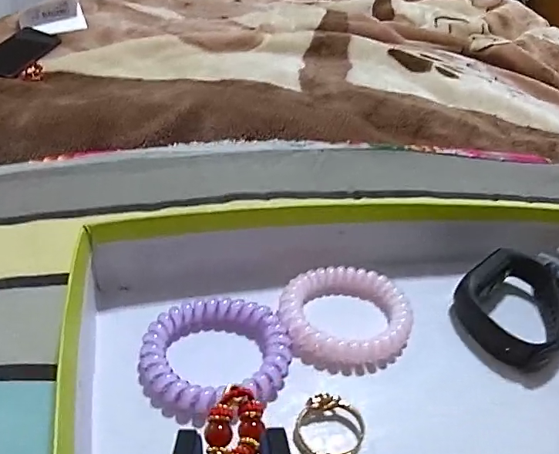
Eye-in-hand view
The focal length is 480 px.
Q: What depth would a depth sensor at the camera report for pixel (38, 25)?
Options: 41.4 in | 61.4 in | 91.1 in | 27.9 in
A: 27.9 in
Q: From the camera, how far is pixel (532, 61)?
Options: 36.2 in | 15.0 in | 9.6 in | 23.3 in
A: 36.2 in
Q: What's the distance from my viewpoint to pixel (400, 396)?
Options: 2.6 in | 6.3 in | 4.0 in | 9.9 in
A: 6.3 in
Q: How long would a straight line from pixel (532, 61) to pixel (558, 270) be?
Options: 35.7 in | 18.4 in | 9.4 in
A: 35.7 in
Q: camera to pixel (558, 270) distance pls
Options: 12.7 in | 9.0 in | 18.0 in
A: 9.0 in
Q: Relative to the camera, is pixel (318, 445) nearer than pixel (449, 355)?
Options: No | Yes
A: Yes
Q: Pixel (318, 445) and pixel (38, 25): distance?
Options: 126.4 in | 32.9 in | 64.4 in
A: 32.9 in
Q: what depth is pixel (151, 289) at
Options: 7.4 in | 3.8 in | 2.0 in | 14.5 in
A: 7.4 in
